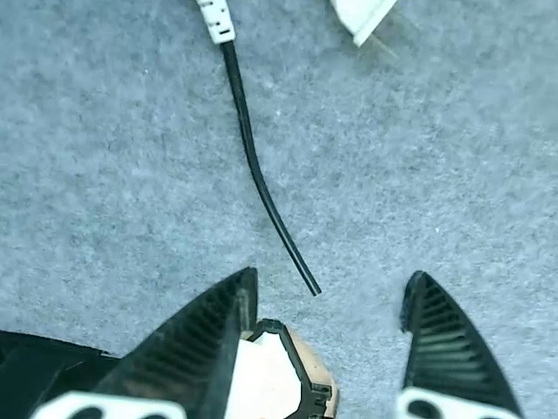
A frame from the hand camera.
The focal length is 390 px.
[request] How much more depth does the point at (388, 192) have than the point at (352, 57)? (in cm) Answer in JSON.
[reply] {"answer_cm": 2.9}
[request] What is the distance between the camera and the point at (51, 393)? (in cm) Answer in JSON.
[reply] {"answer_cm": 23.2}
[request] what depth is the point at (56, 169) at
(in cm) Answer in JSON.
[reply] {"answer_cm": 19.3}
[request] Check whether the distance from the camera to the point at (284, 154) is below 8.4cm. Answer in JSON.
[reply] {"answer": false}
[request] How far into the scene is the point at (101, 291), counting from the camera? (in cm) Answer in JSON.
[reply] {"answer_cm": 22.9}
[request] Find the distance between the point at (279, 125) and the camera. (in cm) Answer in JSON.
[reply] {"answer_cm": 17.8}
